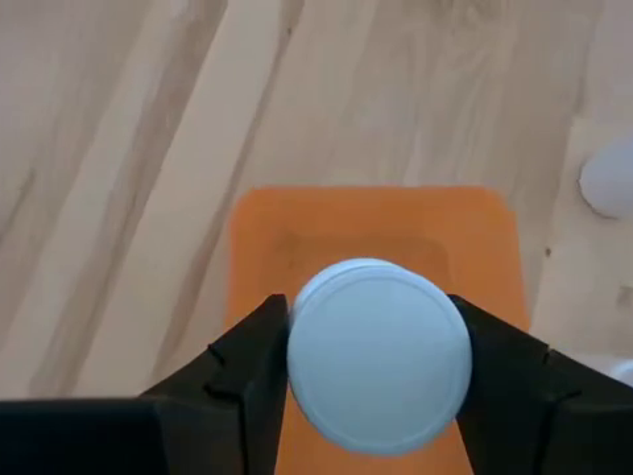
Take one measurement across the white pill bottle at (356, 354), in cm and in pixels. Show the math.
Actual size ≈ 3.6 cm
Edge pixels: (287, 348), (471, 366)
Apparent size = √((471 − 287)² + (366 − 348)²) = 185 px
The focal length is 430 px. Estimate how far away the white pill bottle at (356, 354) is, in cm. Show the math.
Distance = focal length × actual size ÷ apparent size = 430 × 3.6 ÷ 185 = 8.4 cm
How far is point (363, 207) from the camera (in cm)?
25.4
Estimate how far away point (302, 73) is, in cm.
27.0
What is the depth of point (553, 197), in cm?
26.0
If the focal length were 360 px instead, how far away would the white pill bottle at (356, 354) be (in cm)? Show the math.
Distance = focal length × actual size ÷ apparent size = 360 × 3.6 ÷ 185 = 7.0 cm
